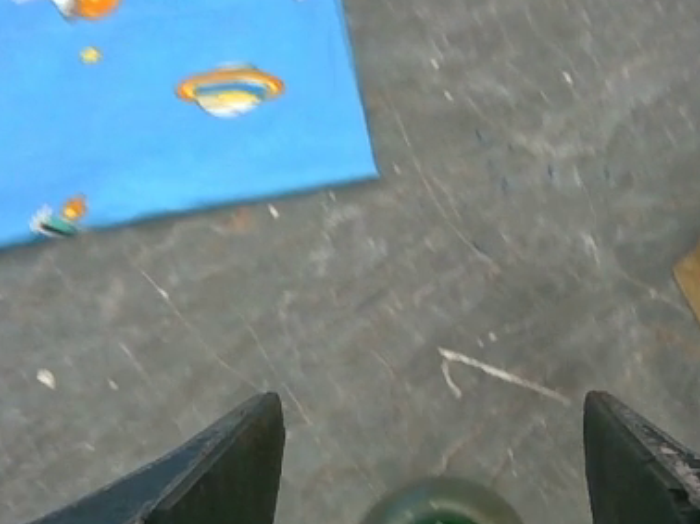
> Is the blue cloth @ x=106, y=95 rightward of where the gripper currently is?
no
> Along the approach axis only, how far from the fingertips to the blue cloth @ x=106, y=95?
approx. 27.8 centimeters
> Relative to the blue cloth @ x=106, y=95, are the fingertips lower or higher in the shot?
lower
